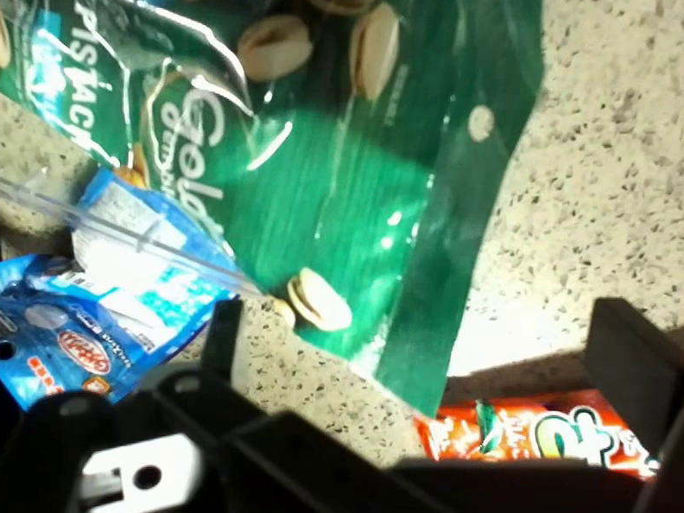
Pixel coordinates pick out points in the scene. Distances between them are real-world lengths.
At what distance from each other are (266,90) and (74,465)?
3.69 inches

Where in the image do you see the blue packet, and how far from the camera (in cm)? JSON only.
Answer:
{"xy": [92, 338], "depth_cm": 26.3}

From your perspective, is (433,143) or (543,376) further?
(543,376)

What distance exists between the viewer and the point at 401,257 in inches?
5.95

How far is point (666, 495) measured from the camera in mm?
82

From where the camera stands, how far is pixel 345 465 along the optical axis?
3.46 inches

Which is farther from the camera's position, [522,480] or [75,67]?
[75,67]

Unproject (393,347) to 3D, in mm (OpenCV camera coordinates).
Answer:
(13, 23, 162)

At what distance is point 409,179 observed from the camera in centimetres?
14.3

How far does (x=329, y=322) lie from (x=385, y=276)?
0.02 meters

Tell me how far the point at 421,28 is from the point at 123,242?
173 millimetres

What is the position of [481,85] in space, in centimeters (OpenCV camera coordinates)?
(2.8, -3.5, 13.1)

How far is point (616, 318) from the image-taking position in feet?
0.50

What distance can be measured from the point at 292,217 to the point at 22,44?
0.10m

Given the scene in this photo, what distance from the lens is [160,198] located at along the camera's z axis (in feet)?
0.59

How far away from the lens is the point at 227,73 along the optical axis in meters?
0.15

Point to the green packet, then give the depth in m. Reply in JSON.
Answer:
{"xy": [341, 182], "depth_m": 0.151}

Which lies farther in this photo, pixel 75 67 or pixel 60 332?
pixel 60 332

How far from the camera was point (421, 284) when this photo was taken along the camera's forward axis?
0.15 meters
